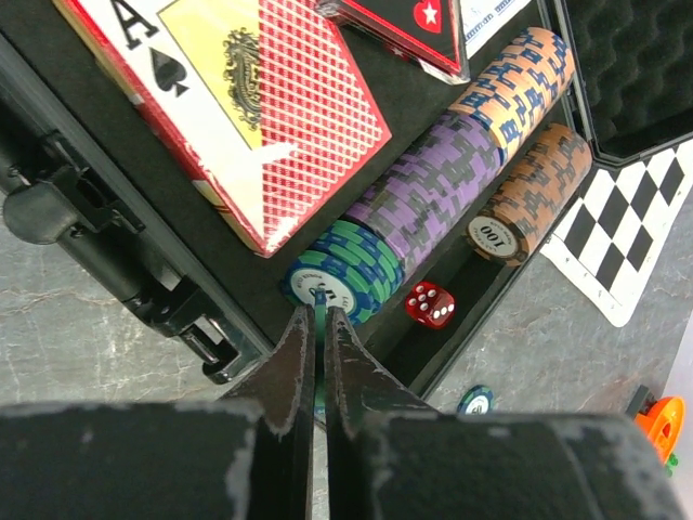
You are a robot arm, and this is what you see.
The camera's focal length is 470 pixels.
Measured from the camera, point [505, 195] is 0.227 metres away.
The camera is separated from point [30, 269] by 0.173 metres.
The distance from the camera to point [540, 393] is 0.417 metres.
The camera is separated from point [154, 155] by 0.128 metres.
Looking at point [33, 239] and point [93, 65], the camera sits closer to point [93, 65].
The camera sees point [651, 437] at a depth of 0.527 metres.
